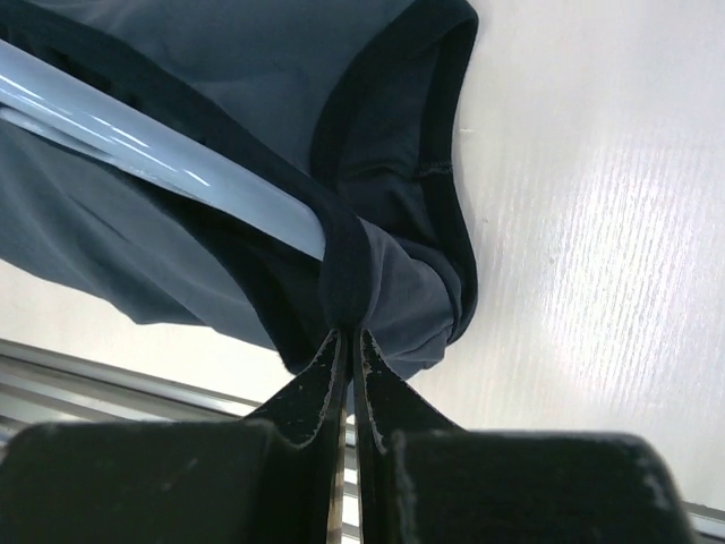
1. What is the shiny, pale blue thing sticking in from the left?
A clothes hanger
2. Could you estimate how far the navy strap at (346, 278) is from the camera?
Approx. 147 mm
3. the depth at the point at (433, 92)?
Approx. 216 mm
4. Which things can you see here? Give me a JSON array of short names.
["dark blue garment", "light blue hanger", "black gripper fingers", "white surface", "metal rails"]
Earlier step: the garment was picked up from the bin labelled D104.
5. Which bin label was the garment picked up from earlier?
D104
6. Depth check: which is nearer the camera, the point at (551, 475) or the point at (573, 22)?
The point at (551, 475)
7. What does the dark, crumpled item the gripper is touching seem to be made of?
Soft fabric
